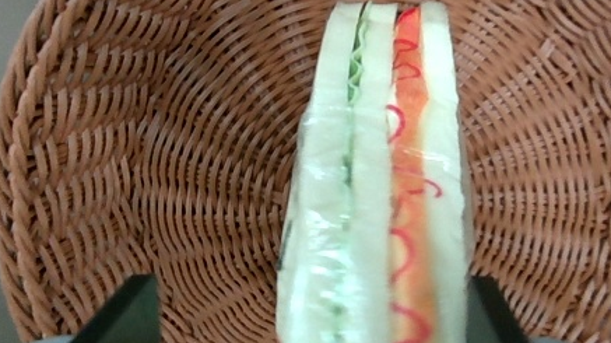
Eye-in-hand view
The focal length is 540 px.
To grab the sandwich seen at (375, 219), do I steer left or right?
right
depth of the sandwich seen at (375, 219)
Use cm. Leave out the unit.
16.0
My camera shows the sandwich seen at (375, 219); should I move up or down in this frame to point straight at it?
up
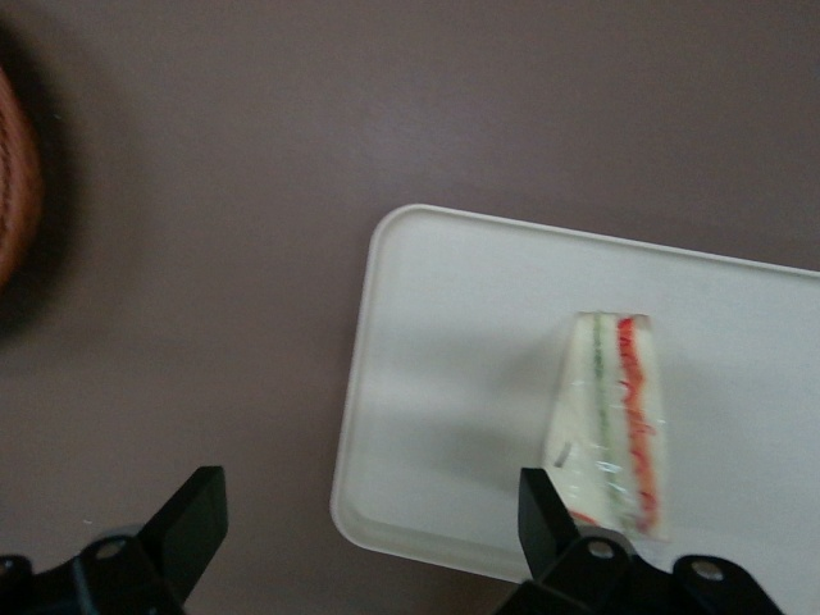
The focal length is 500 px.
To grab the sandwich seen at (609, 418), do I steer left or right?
right
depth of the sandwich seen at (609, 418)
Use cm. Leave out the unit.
33.3
